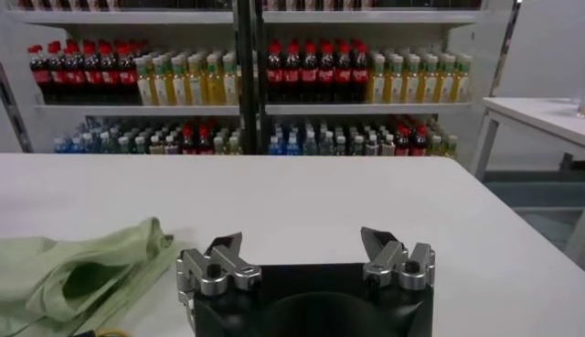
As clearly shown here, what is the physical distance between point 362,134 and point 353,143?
9.1cm

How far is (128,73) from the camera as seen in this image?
1.245 meters

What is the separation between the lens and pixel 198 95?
127.7 centimetres

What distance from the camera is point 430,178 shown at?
21.55 inches

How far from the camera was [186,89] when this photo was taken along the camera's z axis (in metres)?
1.271

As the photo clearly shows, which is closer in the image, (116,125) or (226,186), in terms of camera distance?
(226,186)

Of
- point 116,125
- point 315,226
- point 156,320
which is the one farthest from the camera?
point 116,125

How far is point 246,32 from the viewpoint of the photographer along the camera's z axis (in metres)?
1.090

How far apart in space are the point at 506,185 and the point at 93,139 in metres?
2.464

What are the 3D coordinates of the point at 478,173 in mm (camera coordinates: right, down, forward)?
(730, 5, 1204)

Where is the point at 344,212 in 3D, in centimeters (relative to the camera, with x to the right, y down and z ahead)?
(7.2, 6.0, 45.1)

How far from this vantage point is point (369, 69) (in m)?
1.277

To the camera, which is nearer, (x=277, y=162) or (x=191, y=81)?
(x=277, y=162)

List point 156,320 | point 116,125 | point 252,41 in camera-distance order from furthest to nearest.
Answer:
point 116,125
point 252,41
point 156,320

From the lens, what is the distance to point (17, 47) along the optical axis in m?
1.286

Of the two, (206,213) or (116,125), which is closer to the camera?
(206,213)

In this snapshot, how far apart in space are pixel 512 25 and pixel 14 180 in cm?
149.0

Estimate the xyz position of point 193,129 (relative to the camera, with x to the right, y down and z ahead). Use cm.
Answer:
(-48.2, -20.0, 142.2)

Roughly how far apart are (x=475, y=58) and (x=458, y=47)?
223mm

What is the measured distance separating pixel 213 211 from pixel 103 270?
0.522 ft

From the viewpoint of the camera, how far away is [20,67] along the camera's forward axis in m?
1.259

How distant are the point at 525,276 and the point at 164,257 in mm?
414

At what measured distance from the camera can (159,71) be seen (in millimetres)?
1248
